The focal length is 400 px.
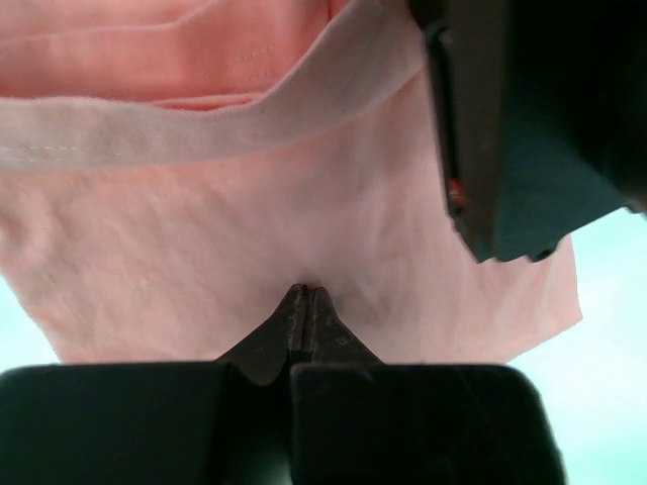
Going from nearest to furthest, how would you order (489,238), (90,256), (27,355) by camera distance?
(489,238) → (90,256) → (27,355)

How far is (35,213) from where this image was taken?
0.122 meters

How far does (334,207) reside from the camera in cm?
13.7

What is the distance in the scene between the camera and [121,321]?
0.137 m

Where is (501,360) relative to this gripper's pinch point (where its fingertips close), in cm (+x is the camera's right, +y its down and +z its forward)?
(8.7, 3.5, 3.2)

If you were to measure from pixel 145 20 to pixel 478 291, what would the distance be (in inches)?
5.75

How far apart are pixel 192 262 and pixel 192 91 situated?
0.054 meters

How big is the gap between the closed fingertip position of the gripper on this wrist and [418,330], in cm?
4.9

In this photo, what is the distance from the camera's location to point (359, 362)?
0.078 meters

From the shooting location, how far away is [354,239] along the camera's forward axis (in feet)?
0.463

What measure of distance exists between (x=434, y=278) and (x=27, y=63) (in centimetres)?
14.6

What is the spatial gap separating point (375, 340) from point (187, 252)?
0.267ft

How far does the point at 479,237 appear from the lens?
6.5cm

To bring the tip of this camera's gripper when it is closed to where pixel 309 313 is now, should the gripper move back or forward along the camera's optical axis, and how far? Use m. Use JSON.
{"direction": "back", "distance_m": 0.035}

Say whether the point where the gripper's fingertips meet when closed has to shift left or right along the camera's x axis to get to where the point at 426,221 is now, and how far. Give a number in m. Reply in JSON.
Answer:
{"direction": "right", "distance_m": 0.042}

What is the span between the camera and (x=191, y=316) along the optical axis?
0.140 metres

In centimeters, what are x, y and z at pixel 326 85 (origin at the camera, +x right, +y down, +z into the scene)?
(0.0, -4.6, 11.2)

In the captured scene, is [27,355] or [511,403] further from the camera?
[27,355]

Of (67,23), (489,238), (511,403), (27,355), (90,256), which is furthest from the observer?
(27,355)

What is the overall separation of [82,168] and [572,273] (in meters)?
0.194

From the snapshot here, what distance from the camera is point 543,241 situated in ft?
0.210

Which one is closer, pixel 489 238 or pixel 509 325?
pixel 489 238

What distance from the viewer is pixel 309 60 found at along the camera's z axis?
106 mm

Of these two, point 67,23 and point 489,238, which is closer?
point 489,238

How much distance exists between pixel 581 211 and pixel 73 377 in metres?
0.067

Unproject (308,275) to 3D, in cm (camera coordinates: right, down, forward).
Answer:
(-0.6, 1.0, 14.4)

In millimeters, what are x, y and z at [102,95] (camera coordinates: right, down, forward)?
(-65, -44, 113)
